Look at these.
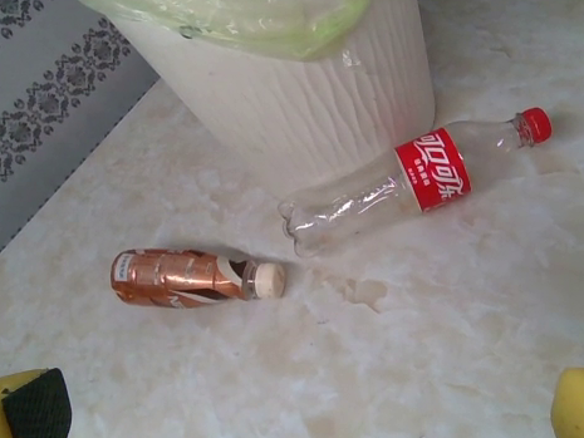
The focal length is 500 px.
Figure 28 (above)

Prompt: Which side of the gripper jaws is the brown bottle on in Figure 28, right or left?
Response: left

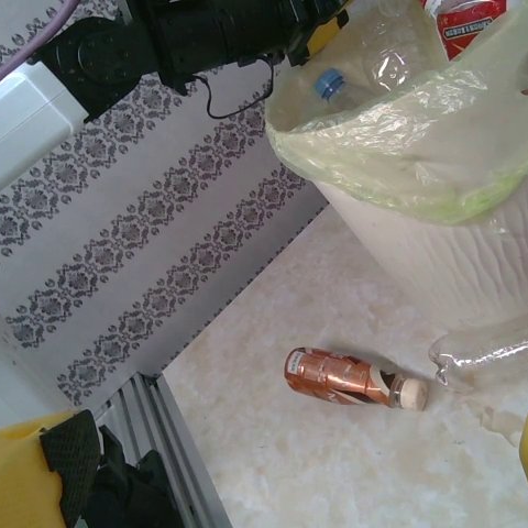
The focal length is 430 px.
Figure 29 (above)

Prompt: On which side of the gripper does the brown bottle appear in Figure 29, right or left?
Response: right

